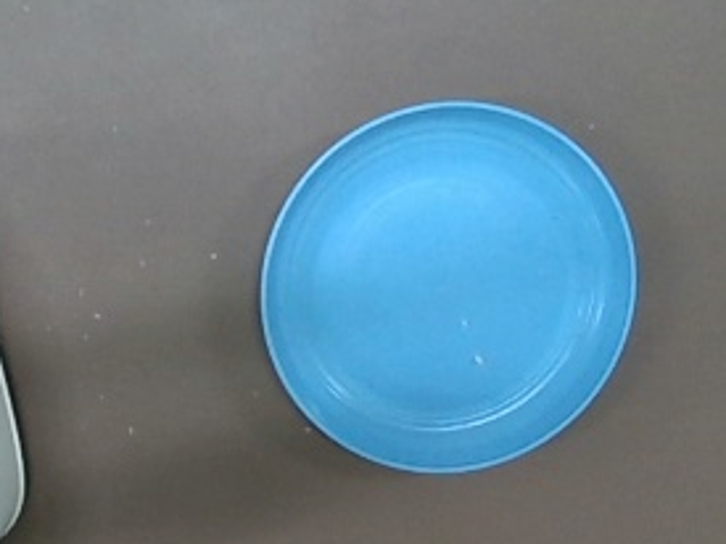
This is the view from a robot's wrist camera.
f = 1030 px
### Camera-to-pixel x=582, y=188 range?
22.0 inches

### What is the Euclidean distance between pixel x=447, y=281 and pixel x=476, y=183?
2.1 inches

### From this vantage point, how far off is pixel x=447, y=281?
22.3 inches

### Tell me the distance from the viewpoint to pixel x=146, y=51.
21.1 inches

